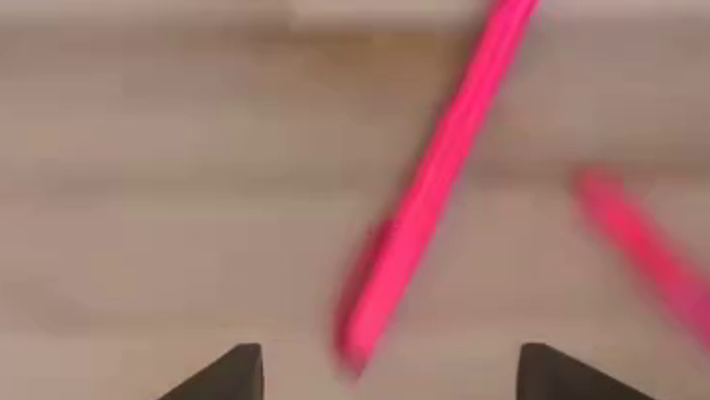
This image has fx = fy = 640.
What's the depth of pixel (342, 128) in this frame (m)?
Roughly 0.171m
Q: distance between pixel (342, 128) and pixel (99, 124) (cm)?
Roughly 6.4cm
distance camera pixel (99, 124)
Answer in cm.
Roughly 16.8cm
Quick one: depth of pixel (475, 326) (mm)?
Roughly 199mm
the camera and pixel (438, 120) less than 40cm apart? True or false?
True
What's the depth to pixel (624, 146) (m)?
Roughly 0.175m
